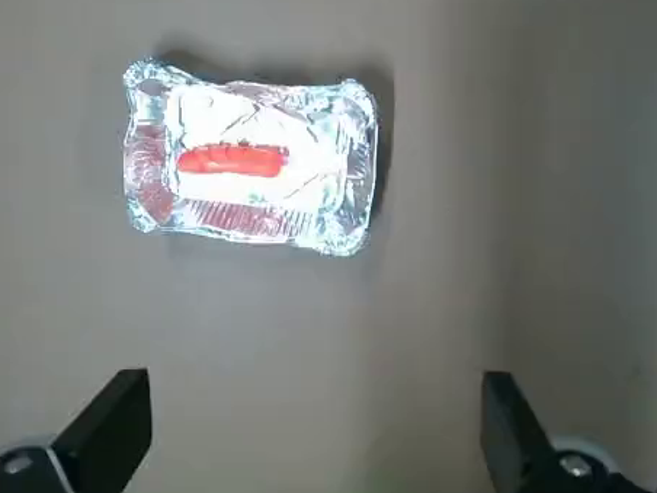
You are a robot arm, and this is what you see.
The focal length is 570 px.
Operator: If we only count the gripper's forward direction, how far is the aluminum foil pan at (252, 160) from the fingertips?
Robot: 37.4 centimeters
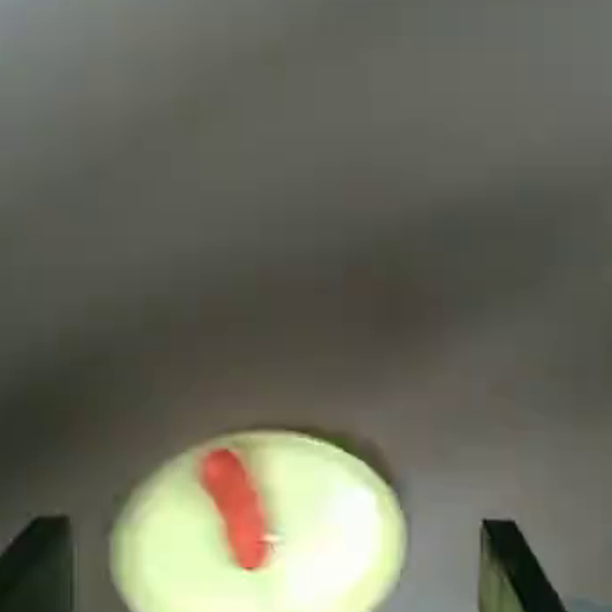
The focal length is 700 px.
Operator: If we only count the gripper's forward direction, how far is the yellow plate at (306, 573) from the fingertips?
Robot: 30.0 centimeters
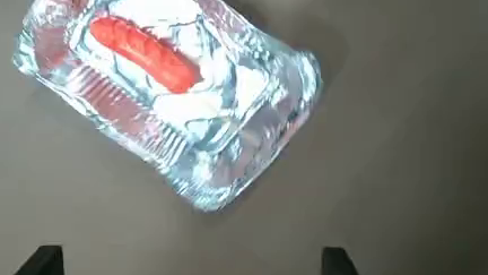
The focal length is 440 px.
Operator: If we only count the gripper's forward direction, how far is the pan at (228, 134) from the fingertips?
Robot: 23.7 centimeters
